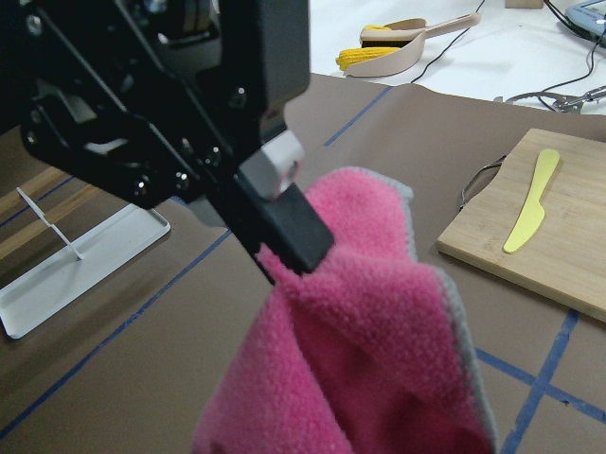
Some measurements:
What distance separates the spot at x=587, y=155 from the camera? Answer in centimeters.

52.2 cm.

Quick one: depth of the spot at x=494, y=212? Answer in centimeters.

49.3 cm.

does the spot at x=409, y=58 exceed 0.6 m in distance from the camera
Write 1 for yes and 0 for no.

1

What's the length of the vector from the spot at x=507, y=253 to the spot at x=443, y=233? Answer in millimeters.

69 mm.

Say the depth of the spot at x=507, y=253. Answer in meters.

0.449 m.

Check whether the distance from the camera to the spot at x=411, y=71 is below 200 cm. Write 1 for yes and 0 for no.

1

